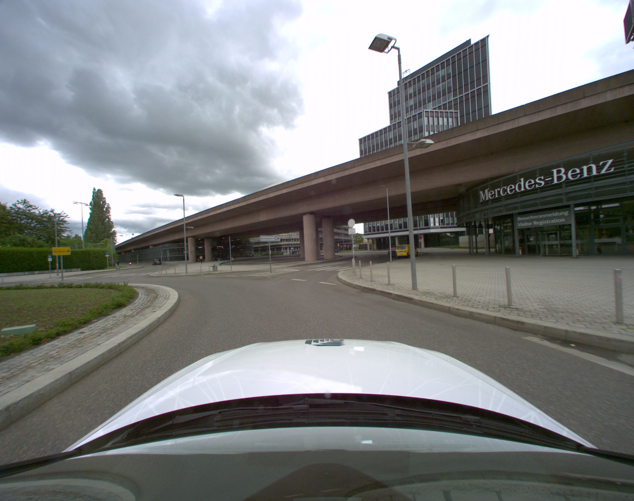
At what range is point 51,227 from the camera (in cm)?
4156

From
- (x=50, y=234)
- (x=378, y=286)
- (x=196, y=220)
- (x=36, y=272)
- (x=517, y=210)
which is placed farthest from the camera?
(x=196, y=220)

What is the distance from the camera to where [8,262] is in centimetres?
3410

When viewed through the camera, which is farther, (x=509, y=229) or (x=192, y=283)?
(x=509, y=229)

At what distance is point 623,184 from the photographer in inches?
588

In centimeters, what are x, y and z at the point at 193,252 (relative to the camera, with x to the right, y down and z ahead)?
(-3817, 101, 7075)

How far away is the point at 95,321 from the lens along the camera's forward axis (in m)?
5.60

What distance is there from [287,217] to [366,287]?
34.3 meters

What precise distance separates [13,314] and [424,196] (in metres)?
32.7

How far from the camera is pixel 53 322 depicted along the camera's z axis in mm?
5777

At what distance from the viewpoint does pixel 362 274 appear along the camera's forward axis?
14.2 meters

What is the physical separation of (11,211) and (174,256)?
140ft

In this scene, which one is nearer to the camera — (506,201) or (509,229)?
(506,201)

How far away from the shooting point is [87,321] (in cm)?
539

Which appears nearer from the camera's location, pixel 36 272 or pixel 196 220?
pixel 36 272

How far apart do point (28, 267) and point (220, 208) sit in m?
28.8

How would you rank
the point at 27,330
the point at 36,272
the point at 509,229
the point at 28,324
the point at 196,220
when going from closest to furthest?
the point at 27,330, the point at 28,324, the point at 509,229, the point at 36,272, the point at 196,220

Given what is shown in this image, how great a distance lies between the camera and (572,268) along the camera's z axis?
39.0ft

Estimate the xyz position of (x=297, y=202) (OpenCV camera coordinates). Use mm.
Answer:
(-4041, -7538, 39323)

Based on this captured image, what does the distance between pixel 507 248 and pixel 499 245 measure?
1482 millimetres

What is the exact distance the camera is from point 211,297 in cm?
932

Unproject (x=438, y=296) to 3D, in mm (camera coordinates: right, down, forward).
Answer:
(3302, 1325, 6714)

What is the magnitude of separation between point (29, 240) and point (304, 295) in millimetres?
53471
